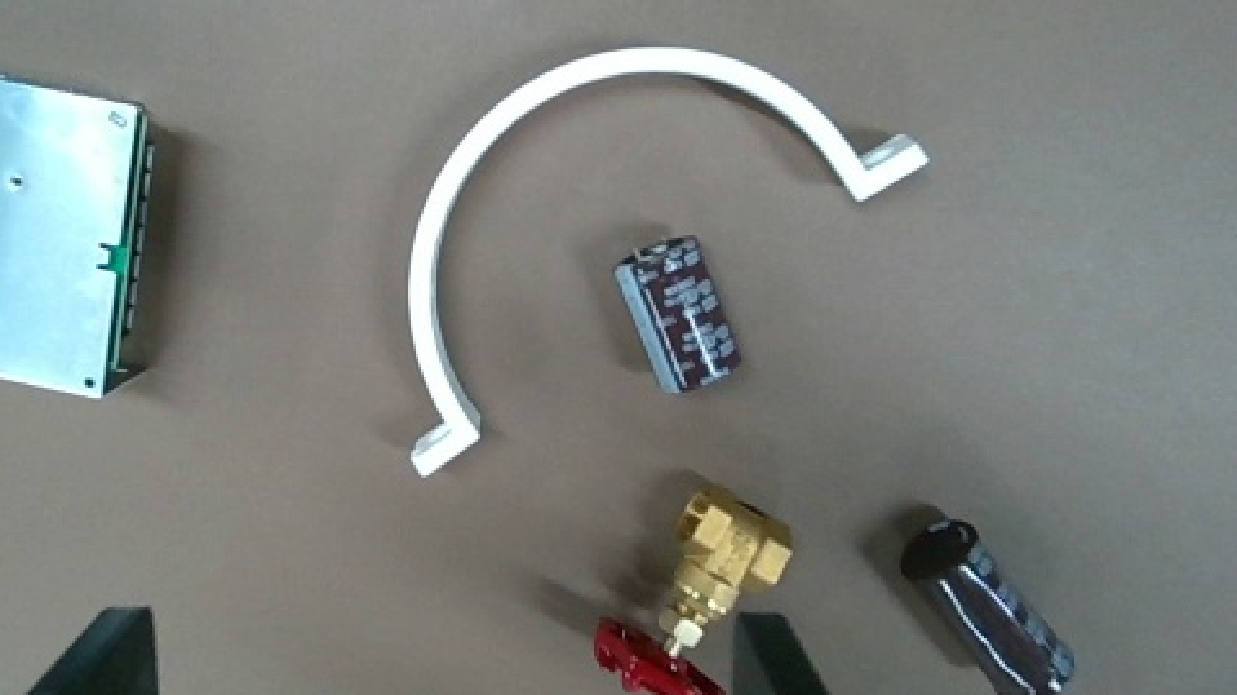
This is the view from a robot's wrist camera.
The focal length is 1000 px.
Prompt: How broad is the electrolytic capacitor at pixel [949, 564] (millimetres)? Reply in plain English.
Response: In reality, the electrolytic capacitor at pixel [949, 564] is 25 mm wide.

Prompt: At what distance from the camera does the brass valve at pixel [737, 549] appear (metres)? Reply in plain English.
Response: The estimated depth of the brass valve at pixel [737, 549] from the camera is 0.345 m.

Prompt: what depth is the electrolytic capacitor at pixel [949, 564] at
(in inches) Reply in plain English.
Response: The electrolytic capacitor at pixel [949, 564] appears at a camera distance of 13.4 in.

